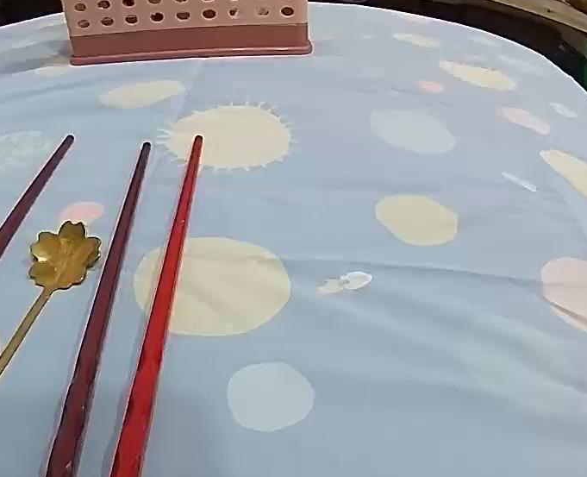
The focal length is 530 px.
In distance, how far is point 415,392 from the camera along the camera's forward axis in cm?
15.1

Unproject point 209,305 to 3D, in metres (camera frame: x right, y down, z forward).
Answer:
(-0.028, 0.022, 0.172)

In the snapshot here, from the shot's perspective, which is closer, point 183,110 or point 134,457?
point 134,457

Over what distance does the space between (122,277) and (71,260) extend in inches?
0.80

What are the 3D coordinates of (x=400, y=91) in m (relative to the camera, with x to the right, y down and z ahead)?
(0.073, -0.098, 0.339)

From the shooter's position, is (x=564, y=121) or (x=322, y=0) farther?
(x=322, y=0)

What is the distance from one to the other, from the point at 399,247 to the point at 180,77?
208 millimetres

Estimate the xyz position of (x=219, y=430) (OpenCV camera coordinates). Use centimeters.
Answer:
(-1.9, 5.1, 13.4)

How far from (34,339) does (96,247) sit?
0.137 feet

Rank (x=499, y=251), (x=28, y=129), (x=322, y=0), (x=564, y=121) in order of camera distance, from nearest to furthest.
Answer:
(x=499, y=251) < (x=28, y=129) < (x=564, y=121) < (x=322, y=0)

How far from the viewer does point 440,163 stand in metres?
0.263

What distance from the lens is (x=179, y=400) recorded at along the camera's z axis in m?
0.141

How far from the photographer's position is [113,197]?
221 mm

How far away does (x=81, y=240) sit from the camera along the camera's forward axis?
0.184 m

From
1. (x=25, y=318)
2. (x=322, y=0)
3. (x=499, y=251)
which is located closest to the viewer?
(x=25, y=318)

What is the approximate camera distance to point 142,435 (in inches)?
5.14

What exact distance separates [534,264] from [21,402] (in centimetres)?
19.8

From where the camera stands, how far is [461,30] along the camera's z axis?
1.787 feet

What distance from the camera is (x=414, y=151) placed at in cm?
26.9

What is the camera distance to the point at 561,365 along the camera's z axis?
0.544ft

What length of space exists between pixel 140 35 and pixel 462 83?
9.23 inches

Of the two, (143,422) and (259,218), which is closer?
(143,422)

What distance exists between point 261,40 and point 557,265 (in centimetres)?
26.9
